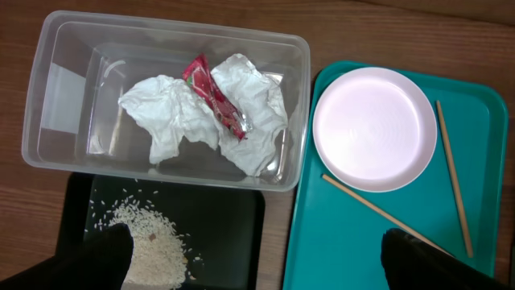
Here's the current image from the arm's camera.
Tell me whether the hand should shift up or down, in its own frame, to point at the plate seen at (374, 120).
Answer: In the tool frame, pointing straight at the plate seen at (374, 120) requires the gripper to move down.
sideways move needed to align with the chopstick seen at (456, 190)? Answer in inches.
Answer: Just about 12.1 in to the right.
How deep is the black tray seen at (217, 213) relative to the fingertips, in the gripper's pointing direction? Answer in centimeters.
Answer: 23.7 cm more.
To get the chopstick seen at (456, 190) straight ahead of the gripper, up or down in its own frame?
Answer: For pointing at the chopstick seen at (456, 190), the required vertical shift in gripper coordinates is down.
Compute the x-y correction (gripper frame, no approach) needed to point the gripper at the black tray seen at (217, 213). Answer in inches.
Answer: The sideways and vertical offset from the gripper's axis to the black tray seen at (217, 213) is 2.4 in to the left and 7.5 in down.
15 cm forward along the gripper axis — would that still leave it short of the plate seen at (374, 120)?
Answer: yes
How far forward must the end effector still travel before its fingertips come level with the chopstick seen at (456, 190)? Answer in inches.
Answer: It's 10.2 in.
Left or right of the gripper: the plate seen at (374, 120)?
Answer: Pretty sure it's right.
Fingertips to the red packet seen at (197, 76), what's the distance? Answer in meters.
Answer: Around 0.309 m to the red packet seen at (197, 76).
